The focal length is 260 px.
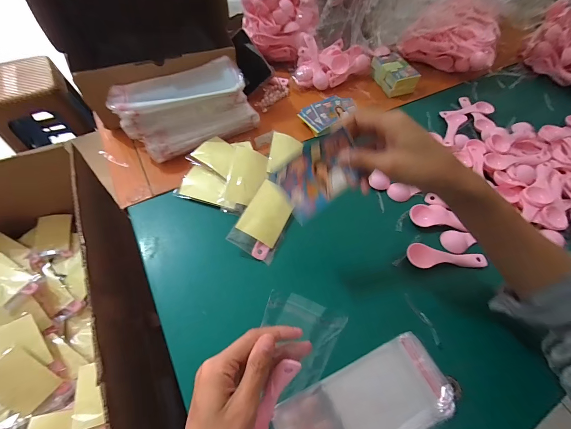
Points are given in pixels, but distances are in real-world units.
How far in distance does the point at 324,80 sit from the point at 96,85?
1.343 feet

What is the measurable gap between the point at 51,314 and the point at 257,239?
0.441 m

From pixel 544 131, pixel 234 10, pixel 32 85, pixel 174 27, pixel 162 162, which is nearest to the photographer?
pixel 162 162

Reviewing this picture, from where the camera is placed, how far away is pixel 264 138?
1.589 ft

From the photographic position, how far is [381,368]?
0.998ft

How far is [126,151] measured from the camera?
1.490 feet

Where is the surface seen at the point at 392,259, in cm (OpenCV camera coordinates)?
(15.1, 6.4, 36.9)

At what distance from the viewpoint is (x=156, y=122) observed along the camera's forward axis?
0.415 meters

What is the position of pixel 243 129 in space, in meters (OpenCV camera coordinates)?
(-0.075, -0.154, 0.473)

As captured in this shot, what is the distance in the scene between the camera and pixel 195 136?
0.433 meters

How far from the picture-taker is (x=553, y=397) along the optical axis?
0.945 feet

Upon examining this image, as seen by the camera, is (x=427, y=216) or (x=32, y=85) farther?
(x=32, y=85)

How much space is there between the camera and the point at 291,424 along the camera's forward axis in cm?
27.2

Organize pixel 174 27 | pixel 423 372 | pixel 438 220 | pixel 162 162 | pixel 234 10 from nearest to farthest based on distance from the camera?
1. pixel 423 372
2. pixel 438 220
3. pixel 162 162
4. pixel 174 27
5. pixel 234 10

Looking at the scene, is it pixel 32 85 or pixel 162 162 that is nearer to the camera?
pixel 162 162

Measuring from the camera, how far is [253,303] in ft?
1.116

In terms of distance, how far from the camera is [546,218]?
15.33 inches

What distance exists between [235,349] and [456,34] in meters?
0.762

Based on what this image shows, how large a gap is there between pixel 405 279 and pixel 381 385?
130 millimetres

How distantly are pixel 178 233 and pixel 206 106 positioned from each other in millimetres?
209

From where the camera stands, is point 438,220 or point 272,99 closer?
point 438,220

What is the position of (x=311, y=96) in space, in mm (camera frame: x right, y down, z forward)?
(57, -252, 562)

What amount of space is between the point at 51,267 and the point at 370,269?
61.3 cm
